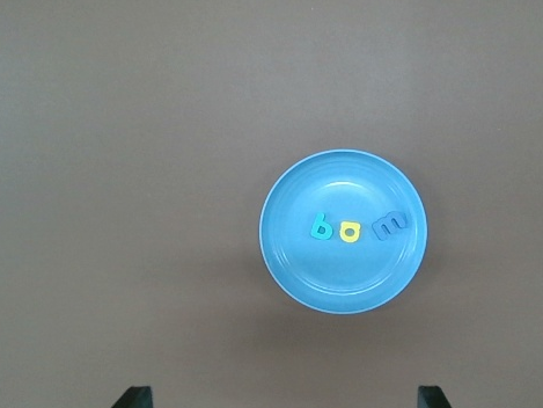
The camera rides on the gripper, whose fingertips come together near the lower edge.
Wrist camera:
| claw tip to the blue plate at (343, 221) distance | 38.7 centimetres |
